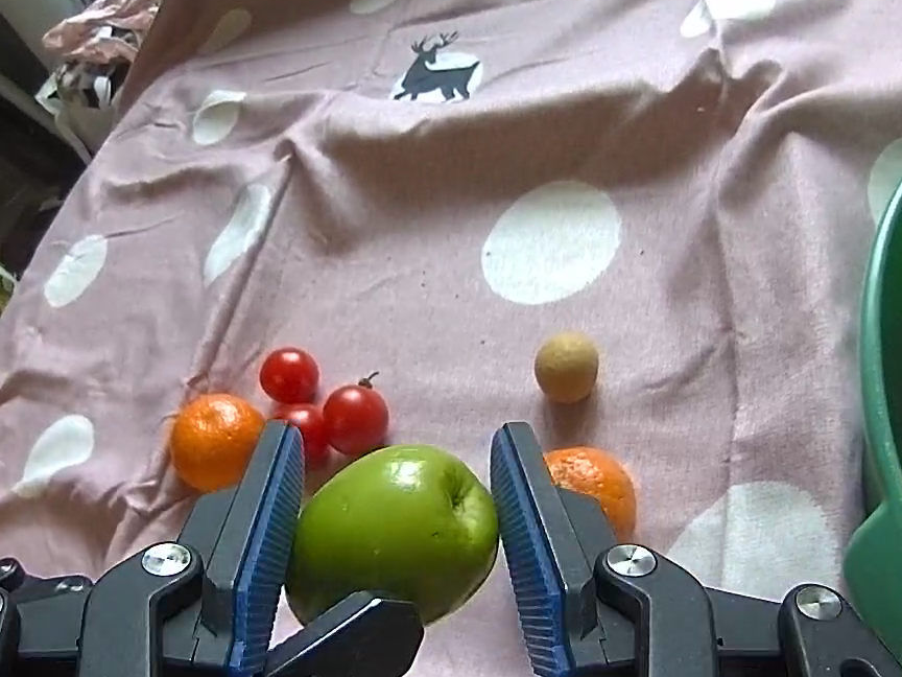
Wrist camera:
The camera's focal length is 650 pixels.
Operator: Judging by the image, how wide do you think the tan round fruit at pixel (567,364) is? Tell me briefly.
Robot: About 25 mm.
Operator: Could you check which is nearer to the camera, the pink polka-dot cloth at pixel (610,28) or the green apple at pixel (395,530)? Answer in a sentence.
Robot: The green apple is closer.
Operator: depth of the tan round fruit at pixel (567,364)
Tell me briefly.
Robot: Close to 234 mm.
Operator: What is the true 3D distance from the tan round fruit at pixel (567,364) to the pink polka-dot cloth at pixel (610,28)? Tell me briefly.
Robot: Best guess: 250 mm.
